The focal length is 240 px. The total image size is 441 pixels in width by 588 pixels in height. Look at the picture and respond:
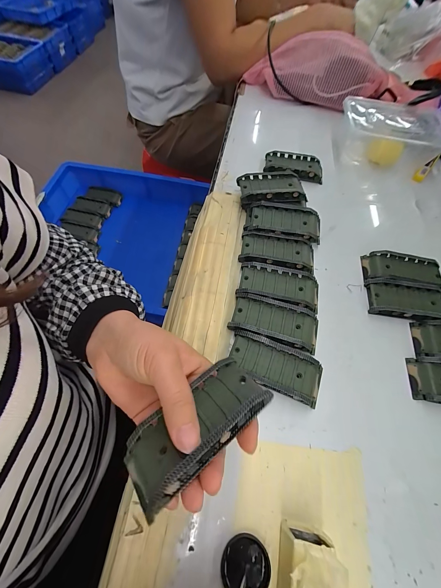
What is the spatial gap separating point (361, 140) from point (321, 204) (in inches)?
4.44

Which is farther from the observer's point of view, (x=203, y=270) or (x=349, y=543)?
(x=203, y=270)

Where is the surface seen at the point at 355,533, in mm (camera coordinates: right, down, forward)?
(110, 196, 196)

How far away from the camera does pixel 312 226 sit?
0.32m

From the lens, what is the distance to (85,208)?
624 mm

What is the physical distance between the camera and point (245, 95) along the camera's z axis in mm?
522

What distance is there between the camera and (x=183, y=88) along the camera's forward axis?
0.65 metres

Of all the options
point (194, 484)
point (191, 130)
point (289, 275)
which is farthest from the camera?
point (191, 130)

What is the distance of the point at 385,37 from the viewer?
0.67 metres

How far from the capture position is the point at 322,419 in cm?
23.3

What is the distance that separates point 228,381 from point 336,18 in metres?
0.81

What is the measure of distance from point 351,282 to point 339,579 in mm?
266

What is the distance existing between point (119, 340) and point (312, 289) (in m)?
0.22

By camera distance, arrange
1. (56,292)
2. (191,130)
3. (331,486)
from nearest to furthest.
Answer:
(331,486) < (56,292) < (191,130)

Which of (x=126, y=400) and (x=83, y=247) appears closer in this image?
(x=126, y=400)

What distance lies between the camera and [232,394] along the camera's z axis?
16.6 cm

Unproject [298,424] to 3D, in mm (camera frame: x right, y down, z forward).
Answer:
(75, 126, 230)

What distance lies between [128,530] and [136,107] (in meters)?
0.90

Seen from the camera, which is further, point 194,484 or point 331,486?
point 331,486

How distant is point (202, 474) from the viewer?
14.1cm

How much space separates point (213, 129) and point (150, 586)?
0.86 metres

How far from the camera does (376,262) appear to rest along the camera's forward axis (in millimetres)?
314

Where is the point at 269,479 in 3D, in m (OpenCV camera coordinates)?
(0.043, 0.162, 0.209)
